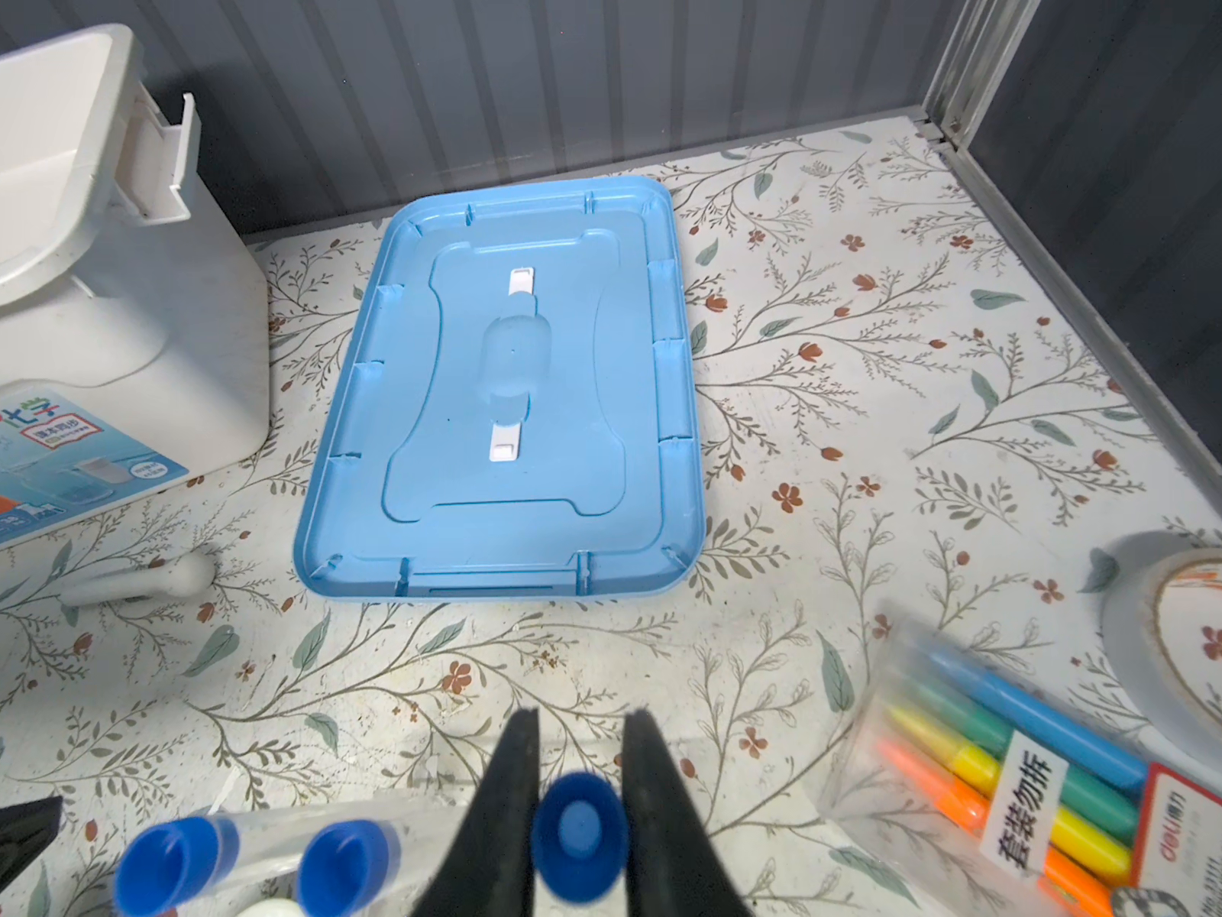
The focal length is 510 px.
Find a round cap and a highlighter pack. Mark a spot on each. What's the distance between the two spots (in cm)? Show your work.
Round cap: pixel (353, 854), depth: about 10.9 cm
Highlighter pack: pixel (1000, 810), depth: about 20.6 cm
Gap across the image: about 22.3 cm
Depth gap = 20.6 - 10.9 = 9.7 cm
Straight-line distance = sqrt(gap across the image^2 + depth gap^2) = sqrt(22.3^2 + 9.7^2) = 24.3 cm
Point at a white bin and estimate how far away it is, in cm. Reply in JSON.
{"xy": [72, 319], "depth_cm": 23.5}
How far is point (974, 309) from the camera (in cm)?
34.8
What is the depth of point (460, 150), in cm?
48.6
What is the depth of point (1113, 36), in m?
0.352
